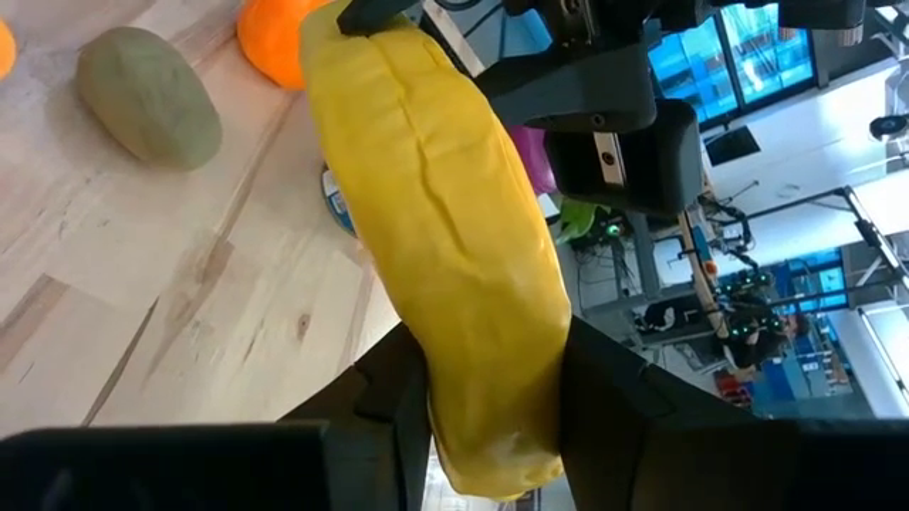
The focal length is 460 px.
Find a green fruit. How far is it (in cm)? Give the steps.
Pixel: (139, 87)
Edge pixels: (109, 132), (190, 68)
Apparent size = √((190 - 109)² + (132 - 68)²) = 103 px
Actual size ≈ 5.0 cm
Distance = focal length · actual size / apparent size = 460 · 5.0 / 103 = 22.3 cm
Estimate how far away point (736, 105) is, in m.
3.63
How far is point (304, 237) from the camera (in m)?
0.32
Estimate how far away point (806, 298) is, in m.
3.55
